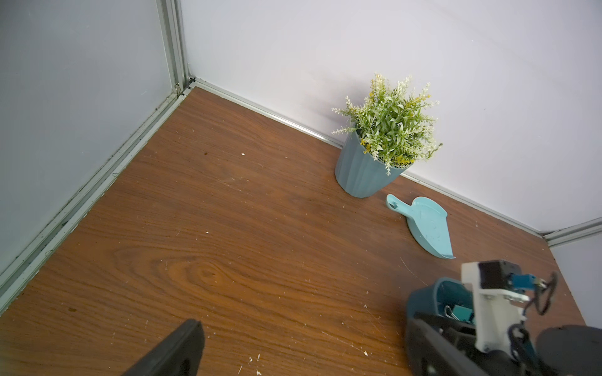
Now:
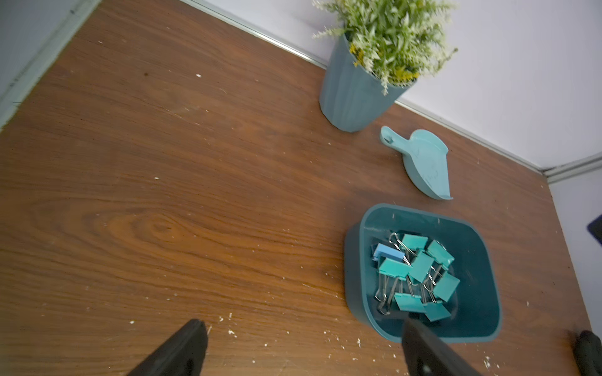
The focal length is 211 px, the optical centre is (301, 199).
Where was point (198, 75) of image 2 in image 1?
[243, 154]
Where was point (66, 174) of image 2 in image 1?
[143, 226]
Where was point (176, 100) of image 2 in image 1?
[226, 171]
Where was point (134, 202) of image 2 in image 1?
[189, 251]
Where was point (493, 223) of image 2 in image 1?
hidden
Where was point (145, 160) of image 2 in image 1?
[200, 218]
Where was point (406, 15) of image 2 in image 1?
[401, 124]
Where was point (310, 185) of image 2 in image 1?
[327, 242]
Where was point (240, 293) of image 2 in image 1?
[268, 336]
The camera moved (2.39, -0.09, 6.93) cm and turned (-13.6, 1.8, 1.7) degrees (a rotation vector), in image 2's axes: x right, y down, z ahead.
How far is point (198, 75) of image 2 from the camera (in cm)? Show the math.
In image 1: (243, 154)
Lens distortion: small, but non-square pixels can throw off triangulation
Estimated depth: about 34.3 cm
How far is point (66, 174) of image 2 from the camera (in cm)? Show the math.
In image 1: (143, 226)
Lens distortion: small
With the camera's turn undone = (143, 226) rotated by (13.6, -1.8, -1.7) degrees = (133, 181)
Shift in x = 133 - 66 = 67 px
Pixels from centre = 133 - 301 = -168 px
Depth = (focal length * move right - pixels from centre * move ahead) / shift = (211 * 2.39 - (-168) * 6.93) / 67 = (504.29 - (-1164.24)) / 67 = 1668.53 / 67 = 24.9 cm
